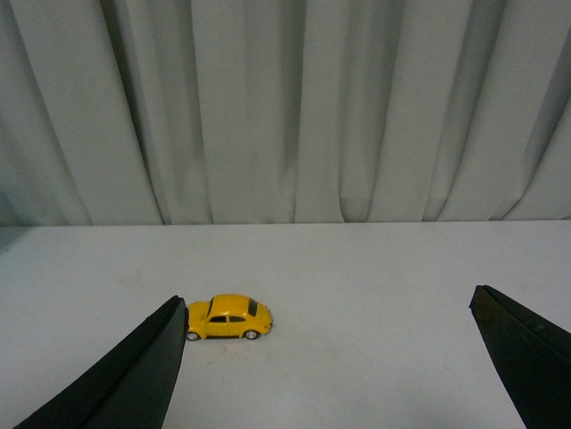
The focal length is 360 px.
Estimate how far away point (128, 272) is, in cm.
52.5
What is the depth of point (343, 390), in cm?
35.5
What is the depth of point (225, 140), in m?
0.478
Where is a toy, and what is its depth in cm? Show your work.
Pixel: (230, 316)
Endpoints: (228, 294), (229, 337)
Size in pixels = sqrt((229 - 228)**2 + (337 - 294)**2) = 43 px
Real size ~ 4.4 cm
Depth = focal length * real size / size in pixels = 360 * 4.4 / 43 = 36.8 cm
